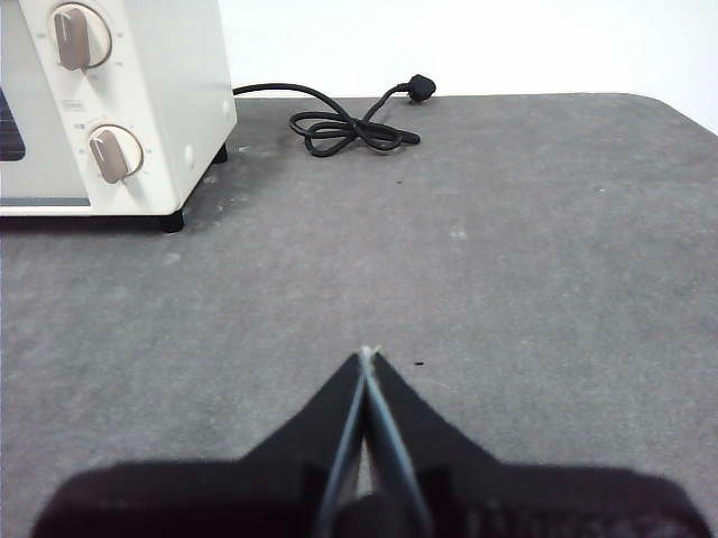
Between the spot at pixel column 536, row 178 and the spot at pixel column 324, row 415, which is further from where the shot was taken?
spot at pixel column 536, row 178
The spot at pixel column 19, row 285 vs the spot at pixel column 374, row 391: how much deeper into the scene is the first (millimeters)? Leave out the unit.
250
Estimate the distance between the camera and the spot at pixel column 506, row 225. Give it in millimeters. Leave out the unit.
421
depth of the spot at pixel column 548, row 268
Give it in millimeters. Leave out the unit.
370
I need the actual distance from the spot at pixel column 548, row 268 to the spot at pixel column 506, row 225, not the on-screen one. Give it in millimeters. Leave out the unit.
64
